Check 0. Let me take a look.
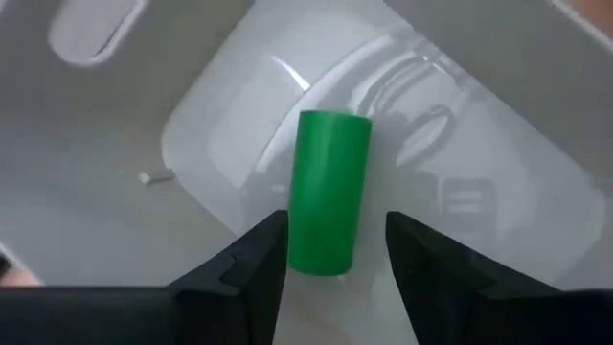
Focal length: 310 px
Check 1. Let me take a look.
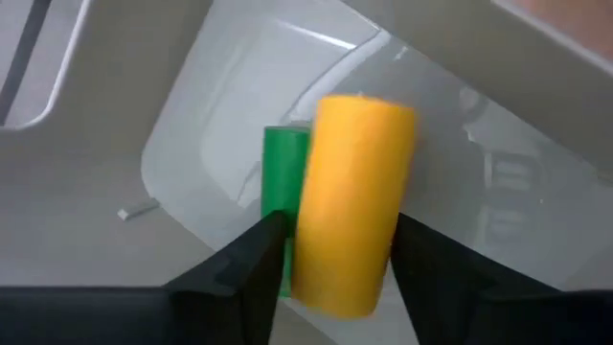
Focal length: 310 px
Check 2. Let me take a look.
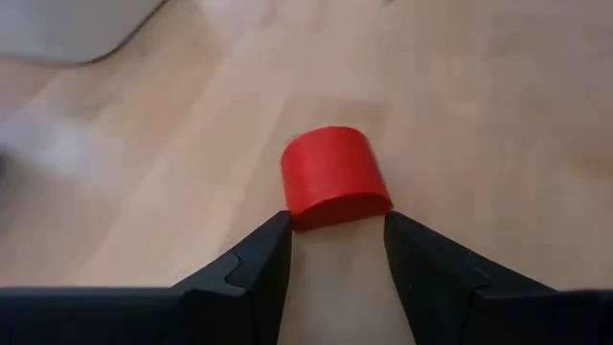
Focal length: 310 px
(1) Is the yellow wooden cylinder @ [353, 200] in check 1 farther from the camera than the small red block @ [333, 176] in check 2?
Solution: No
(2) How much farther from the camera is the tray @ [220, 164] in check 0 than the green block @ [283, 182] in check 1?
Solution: 4.3 centimeters
